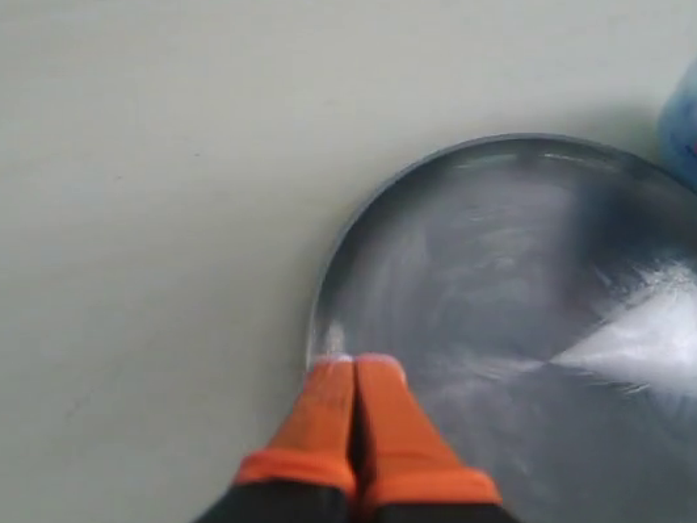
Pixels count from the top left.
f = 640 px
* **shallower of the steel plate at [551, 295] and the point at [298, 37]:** The steel plate at [551, 295]
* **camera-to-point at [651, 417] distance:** 13.3in
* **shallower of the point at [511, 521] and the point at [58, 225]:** The point at [511, 521]
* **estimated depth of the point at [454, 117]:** 15.8in
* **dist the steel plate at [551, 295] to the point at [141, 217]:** 9.3in
